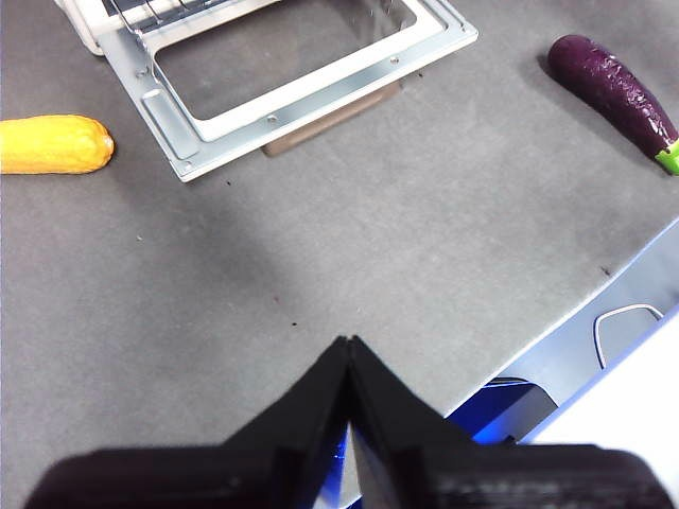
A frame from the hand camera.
Q1. If the centre marker had to be moved to sit on the bumpy yellow vegetable at (x=48, y=143), should the marker go left or right?
A1. Left.

Q2. When a scanner sweeps this picture from top to bottom, does it reach the bumpy yellow vegetable at (x=48, y=143) later than the dark purple eggplant at (x=584, y=66)?
A2. Yes.

Q3. If a sideways scanning beam hits the dark purple eggplant at (x=584, y=66) after the bumpy yellow vegetable at (x=48, y=143), is it travelling toward the right or left?
A3. Right.

Q4. To get closer to the dark purple eggplant at (x=584, y=66), which way should the gripper slide sideways in the camera's view, left or right?
A4. Right.

